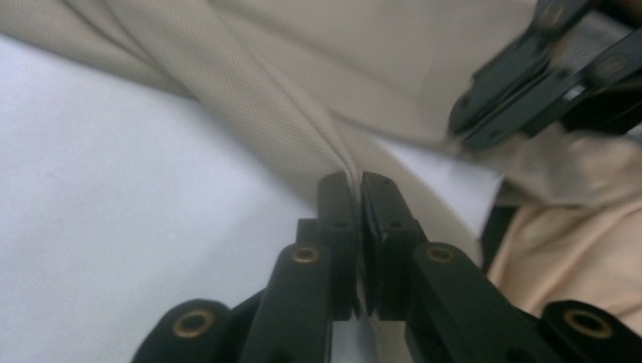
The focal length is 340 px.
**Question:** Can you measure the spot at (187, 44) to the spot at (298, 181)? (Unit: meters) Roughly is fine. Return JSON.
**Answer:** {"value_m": 0.06}

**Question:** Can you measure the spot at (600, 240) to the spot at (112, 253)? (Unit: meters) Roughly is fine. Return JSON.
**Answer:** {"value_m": 0.25}

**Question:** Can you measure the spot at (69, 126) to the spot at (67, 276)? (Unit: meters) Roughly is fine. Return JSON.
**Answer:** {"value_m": 0.05}

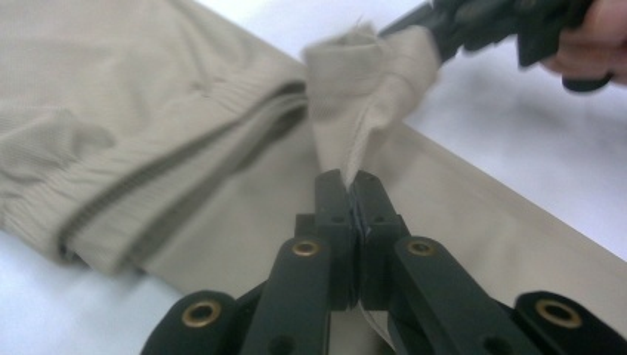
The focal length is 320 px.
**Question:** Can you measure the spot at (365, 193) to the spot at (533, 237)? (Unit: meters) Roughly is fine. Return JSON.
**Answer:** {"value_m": 0.13}

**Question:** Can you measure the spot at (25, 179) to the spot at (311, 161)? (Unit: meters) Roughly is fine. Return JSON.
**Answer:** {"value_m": 0.12}

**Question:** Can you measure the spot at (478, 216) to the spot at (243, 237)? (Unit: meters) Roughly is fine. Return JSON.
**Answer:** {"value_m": 0.13}

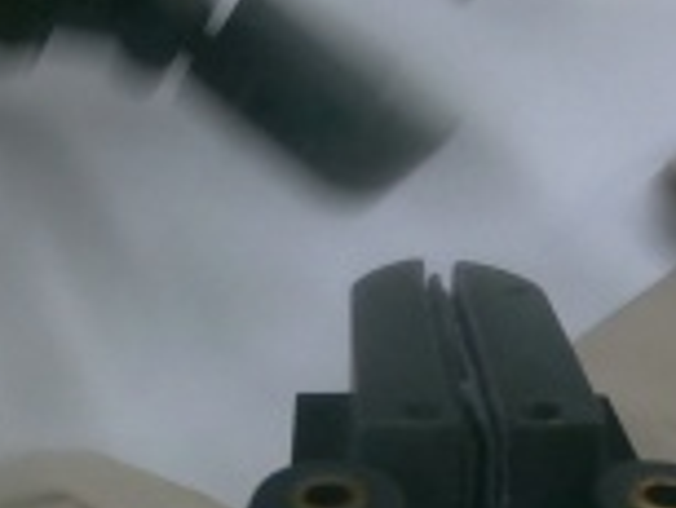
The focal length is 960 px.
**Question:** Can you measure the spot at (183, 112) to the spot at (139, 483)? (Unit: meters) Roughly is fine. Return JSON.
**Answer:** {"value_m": 0.11}

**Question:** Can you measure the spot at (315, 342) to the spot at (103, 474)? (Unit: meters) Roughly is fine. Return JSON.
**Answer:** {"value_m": 0.05}

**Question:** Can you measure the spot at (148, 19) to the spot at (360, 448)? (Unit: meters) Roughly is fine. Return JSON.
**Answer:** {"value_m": 0.12}

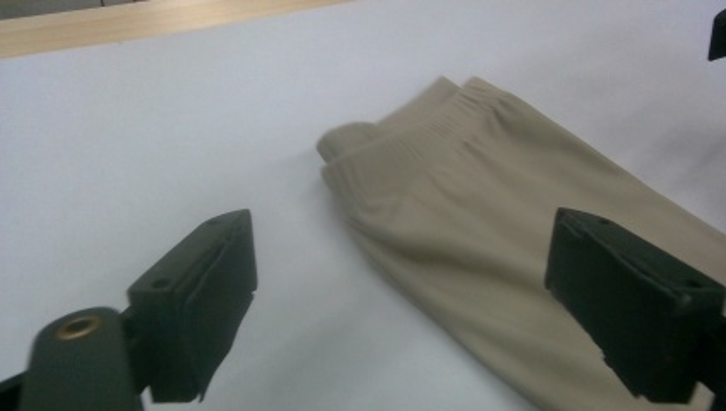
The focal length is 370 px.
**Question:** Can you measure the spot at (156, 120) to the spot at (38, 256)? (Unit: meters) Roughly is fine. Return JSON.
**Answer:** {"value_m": 0.09}

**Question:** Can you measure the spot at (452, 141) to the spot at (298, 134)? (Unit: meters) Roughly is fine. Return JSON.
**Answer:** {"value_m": 0.09}

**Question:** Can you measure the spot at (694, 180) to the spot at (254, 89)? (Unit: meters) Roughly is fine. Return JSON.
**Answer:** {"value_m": 0.29}

